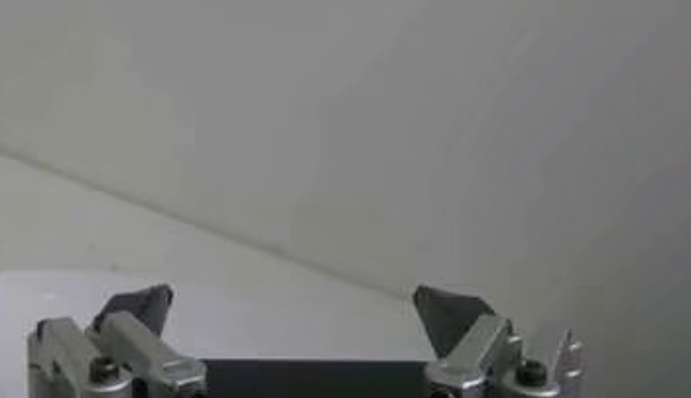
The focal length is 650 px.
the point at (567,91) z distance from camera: 52 centimetres.
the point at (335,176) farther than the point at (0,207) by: 8 centimetres.
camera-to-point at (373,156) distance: 54 centimetres.
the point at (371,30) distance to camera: 51 centimetres.
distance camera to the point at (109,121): 55 centimetres.
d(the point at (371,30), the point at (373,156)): 10 centimetres.
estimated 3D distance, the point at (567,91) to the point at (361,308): 23 centimetres.
